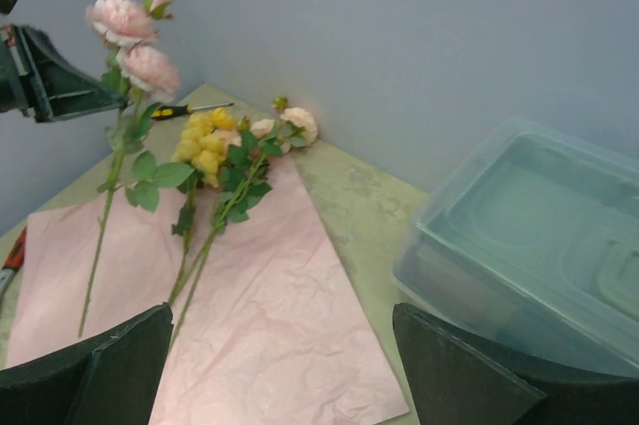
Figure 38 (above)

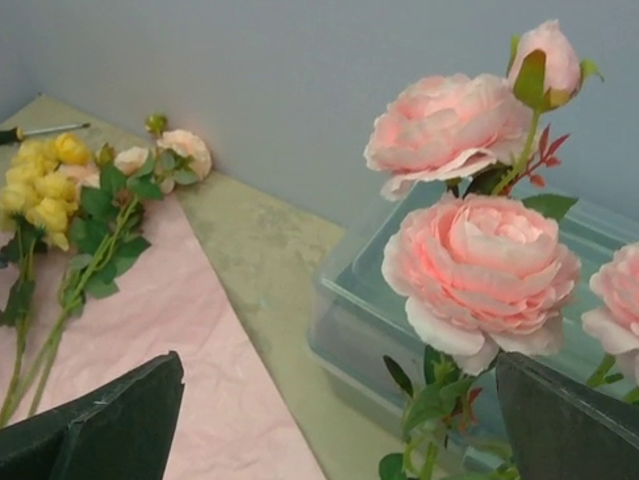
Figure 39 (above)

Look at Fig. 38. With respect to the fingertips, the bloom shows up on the left side of the frame.
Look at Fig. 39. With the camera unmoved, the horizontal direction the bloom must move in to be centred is left.
